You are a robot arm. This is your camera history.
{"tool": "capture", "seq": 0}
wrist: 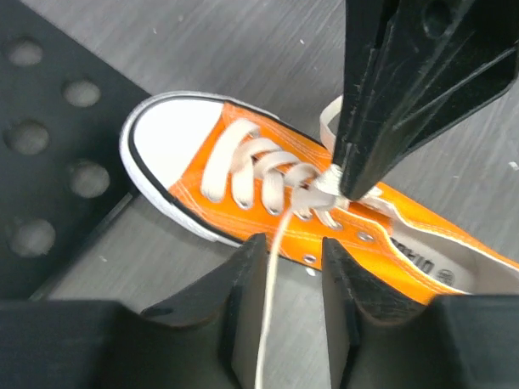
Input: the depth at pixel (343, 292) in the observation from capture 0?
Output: Roughly 3 inches from the viewpoint.
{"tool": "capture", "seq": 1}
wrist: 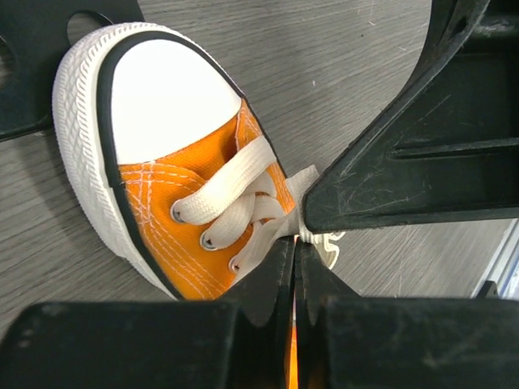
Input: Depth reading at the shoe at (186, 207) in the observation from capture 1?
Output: It's about 5 inches away.
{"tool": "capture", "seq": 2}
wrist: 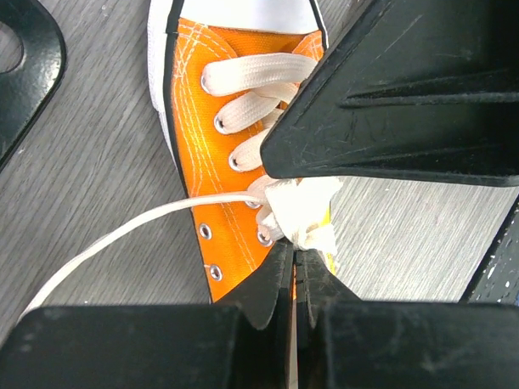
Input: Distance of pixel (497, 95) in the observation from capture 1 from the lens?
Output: Its depth is about 4 inches.
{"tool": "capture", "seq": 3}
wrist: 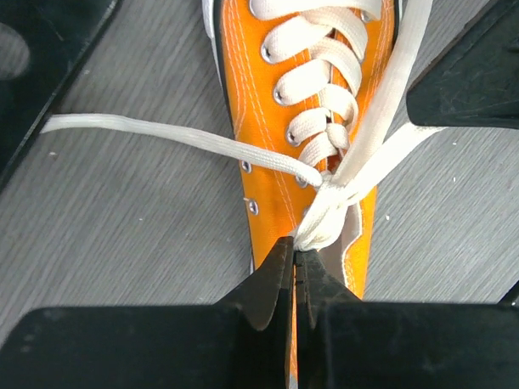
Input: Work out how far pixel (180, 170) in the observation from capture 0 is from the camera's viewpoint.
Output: 8 inches, roughly.
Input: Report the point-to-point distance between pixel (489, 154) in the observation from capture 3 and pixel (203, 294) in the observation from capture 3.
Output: My estimate is 8 inches.
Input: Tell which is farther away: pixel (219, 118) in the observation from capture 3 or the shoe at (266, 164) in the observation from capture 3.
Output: Looks like pixel (219, 118) in the observation from capture 3.
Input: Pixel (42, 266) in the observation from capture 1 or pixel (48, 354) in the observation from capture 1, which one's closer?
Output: Pixel (48, 354) in the observation from capture 1 is nearer.
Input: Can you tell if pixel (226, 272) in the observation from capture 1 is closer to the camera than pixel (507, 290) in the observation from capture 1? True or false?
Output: True
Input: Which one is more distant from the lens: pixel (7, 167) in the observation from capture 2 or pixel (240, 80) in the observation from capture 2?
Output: Pixel (7, 167) in the observation from capture 2.
